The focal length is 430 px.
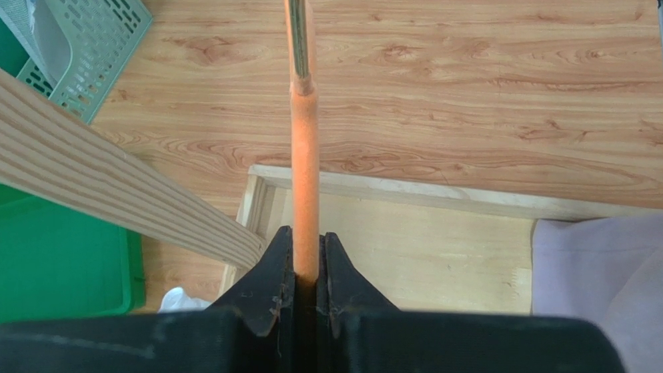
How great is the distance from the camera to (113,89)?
72.3 cm

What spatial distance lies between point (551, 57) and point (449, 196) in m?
0.28

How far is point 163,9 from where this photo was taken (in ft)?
2.50

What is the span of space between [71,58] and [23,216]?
26.7 centimetres

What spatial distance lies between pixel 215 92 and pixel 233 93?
3.2 centimetres

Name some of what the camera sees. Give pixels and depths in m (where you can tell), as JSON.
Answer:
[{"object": "green tray", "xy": [11, 250], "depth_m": 0.651}, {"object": "pink garment", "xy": [631, 289], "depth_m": 0.373}, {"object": "orange hanger", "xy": [303, 149]}]

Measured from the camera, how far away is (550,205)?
1.683 feet

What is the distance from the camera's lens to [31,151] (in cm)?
20.9

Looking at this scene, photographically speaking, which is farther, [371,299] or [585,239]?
[585,239]

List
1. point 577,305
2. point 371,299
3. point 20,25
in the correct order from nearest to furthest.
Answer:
1. point 371,299
2. point 577,305
3. point 20,25

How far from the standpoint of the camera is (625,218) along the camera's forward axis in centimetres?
48.3

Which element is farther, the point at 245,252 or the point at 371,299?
the point at 245,252

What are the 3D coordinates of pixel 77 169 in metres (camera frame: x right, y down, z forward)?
(-0.145, -0.010, 0.238)

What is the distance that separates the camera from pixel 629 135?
0.58m

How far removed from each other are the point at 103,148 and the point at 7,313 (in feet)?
1.80

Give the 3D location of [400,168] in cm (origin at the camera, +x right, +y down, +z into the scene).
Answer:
(9.6, -2.5, 60.7)

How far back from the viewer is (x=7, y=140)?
19.6 centimetres

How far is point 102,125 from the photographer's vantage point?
0.70 metres
